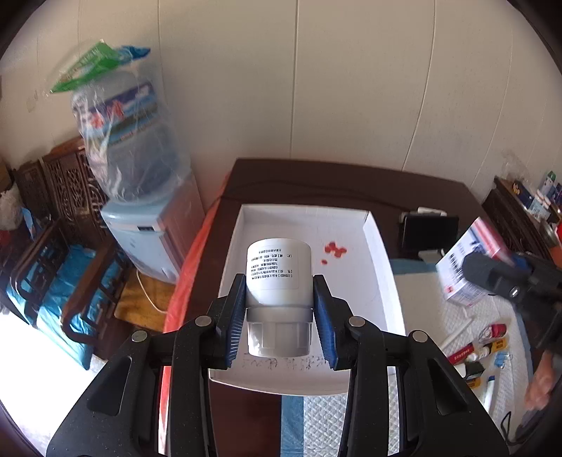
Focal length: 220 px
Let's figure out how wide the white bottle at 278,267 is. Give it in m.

0.032 m

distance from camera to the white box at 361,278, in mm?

333 mm

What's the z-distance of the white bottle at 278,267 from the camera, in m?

0.100 m

